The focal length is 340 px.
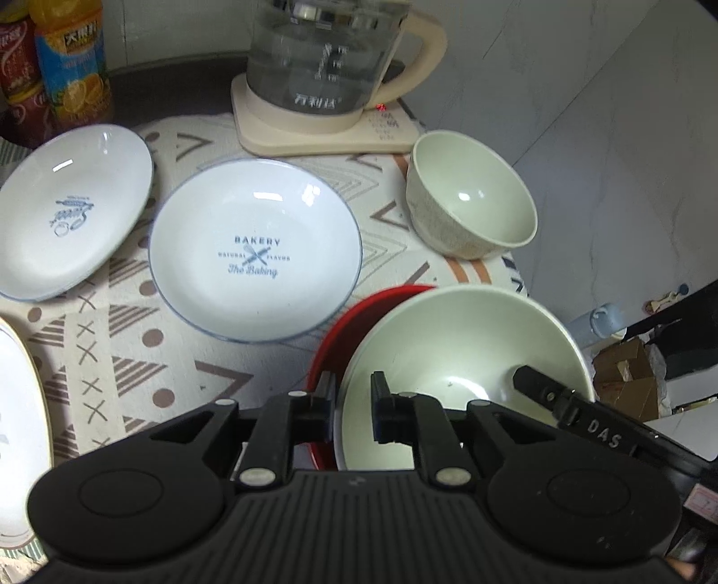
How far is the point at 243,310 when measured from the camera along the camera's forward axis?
0.830 ft

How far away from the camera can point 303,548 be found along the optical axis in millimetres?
41

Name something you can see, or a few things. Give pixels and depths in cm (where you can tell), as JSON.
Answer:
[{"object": "large pale green bowl", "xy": [467, 342], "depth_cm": 20.1}, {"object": "patterned beige tablecloth", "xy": [117, 351], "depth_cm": 20.6}, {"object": "smaller pale green bowl", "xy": [471, 196], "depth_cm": 36.3}, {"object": "red round dish", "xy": [346, 324]}]

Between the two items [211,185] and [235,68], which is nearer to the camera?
[211,185]

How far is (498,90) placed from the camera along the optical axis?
557mm

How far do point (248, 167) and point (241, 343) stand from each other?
16.1 centimetres

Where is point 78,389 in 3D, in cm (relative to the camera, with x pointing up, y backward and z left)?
(-6.8, -18.3, 21.0)

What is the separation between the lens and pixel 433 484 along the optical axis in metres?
0.06

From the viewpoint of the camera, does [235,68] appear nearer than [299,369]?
No

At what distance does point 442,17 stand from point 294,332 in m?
0.50

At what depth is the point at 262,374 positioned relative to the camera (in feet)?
0.79

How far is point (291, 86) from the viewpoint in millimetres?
264

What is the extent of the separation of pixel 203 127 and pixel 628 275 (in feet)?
3.04

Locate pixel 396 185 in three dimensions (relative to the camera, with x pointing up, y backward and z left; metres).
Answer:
(0.130, -0.363, -0.047)

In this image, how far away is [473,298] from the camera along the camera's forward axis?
18.3 centimetres

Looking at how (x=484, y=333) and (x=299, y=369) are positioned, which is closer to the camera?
(x=484, y=333)

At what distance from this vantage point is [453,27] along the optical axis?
38.5 centimetres

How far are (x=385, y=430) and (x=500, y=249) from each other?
0.24 meters
